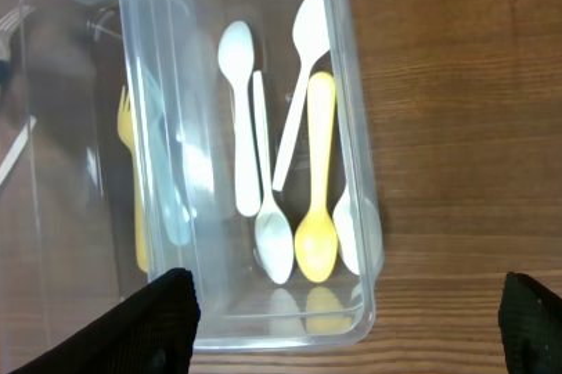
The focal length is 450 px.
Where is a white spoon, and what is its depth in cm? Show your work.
Position in the image: (236, 45)
Edge pixels: (234, 23), (244, 215)
Span in pixels = √((244 − 234)² + (215 − 23)²) = 192 px
Real span ≈ 15.8 cm
Distance from the camera = focal length × real span ÷ span in pixels = 450 × 15.8 ÷ 192 = 37.0 cm
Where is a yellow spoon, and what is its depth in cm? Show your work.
Position in the image: (316, 241)
Edge pixels: (316, 74), (316, 281)
Span in pixels = 281 − 74 = 207 px
Real span ≈ 15.9 cm
Distance from the camera = focal length × real span ÷ span in pixels = 450 × 15.9 ÷ 207 = 34.6 cm
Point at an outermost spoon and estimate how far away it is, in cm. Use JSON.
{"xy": [273, 226], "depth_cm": 35.3}
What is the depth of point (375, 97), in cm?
35.1
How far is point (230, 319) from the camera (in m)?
0.298
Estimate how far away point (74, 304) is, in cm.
36.2
